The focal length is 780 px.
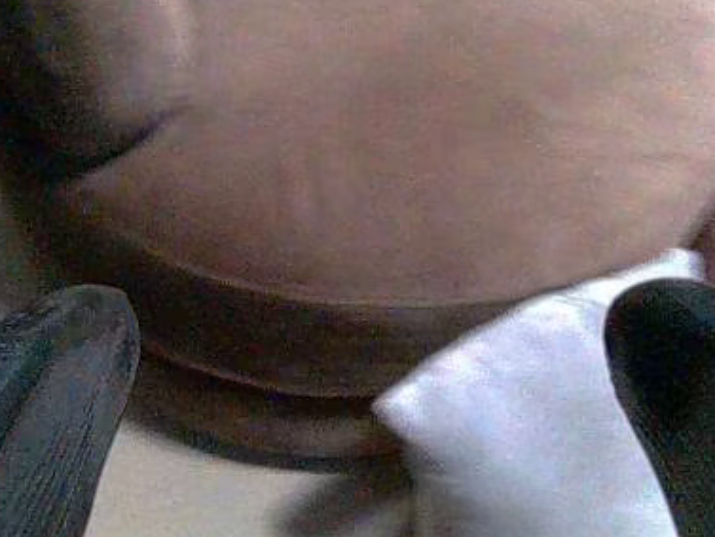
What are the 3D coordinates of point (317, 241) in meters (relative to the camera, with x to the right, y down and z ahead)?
(-0.030, -0.020, 0.589)

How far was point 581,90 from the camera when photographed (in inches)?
27.32

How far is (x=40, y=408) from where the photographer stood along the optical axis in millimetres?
72

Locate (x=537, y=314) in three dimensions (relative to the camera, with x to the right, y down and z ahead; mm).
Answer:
(137, 35, 603)

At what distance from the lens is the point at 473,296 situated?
0.61 meters

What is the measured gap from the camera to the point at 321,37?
714 mm

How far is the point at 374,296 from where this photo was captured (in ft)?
1.95

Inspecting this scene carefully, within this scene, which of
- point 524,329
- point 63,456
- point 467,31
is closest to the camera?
point 63,456

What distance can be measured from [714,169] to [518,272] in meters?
0.26

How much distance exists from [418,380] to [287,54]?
1.052 feet

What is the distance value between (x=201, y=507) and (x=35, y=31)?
0.54m

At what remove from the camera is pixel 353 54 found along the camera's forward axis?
2.269 feet

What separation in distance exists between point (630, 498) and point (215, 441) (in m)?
0.47

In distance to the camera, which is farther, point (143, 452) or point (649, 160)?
point (143, 452)

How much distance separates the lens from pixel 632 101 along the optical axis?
0.71 metres

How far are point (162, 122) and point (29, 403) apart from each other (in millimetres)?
597

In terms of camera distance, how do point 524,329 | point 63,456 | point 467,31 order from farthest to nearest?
point 467,31 > point 524,329 > point 63,456

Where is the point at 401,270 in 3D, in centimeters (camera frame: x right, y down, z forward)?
(3.2, 0.1, 59.3)

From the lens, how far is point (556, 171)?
25.24 inches

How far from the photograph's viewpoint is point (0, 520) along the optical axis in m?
0.07

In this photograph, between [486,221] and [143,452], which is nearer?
[486,221]

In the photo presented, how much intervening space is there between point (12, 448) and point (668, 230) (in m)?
0.72

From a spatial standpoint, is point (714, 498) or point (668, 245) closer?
point (714, 498)
